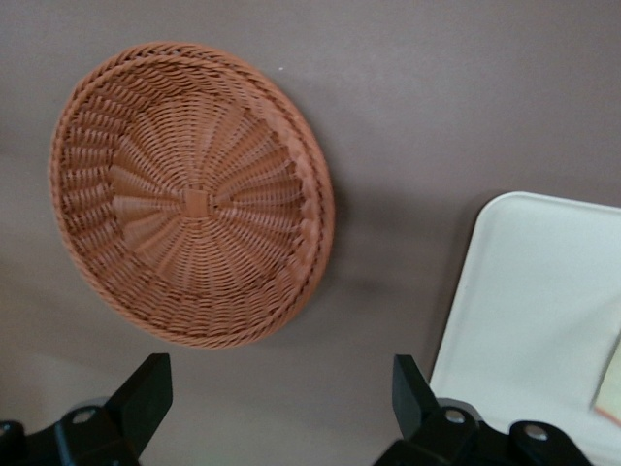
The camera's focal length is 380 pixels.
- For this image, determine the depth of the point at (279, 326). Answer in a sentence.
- The point at (279, 326) lies at roughly 36.9 centimetres from the camera.
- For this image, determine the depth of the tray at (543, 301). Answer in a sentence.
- The tray at (543, 301) lies at roughly 36.5 centimetres from the camera.
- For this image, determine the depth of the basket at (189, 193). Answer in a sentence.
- The basket at (189, 193) lies at roughly 39.5 centimetres from the camera.
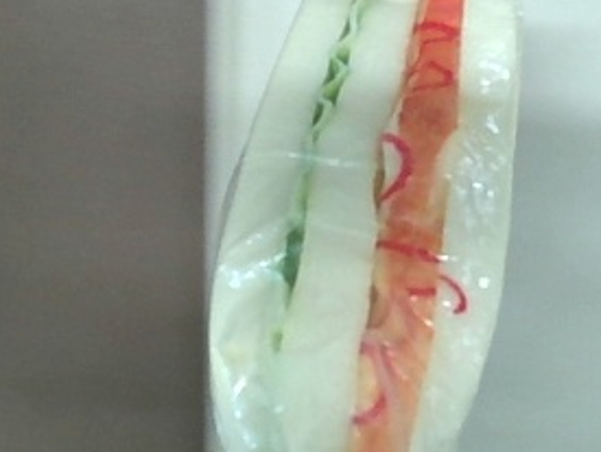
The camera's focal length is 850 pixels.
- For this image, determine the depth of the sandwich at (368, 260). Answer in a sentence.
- The sandwich at (368, 260) lies at roughly 12.3 centimetres from the camera.
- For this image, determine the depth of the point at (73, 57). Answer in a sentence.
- The point at (73, 57) lies at roughly 30.7 centimetres from the camera.
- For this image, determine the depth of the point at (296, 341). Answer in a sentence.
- The point at (296, 341) lies at roughly 12.0 centimetres from the camera.
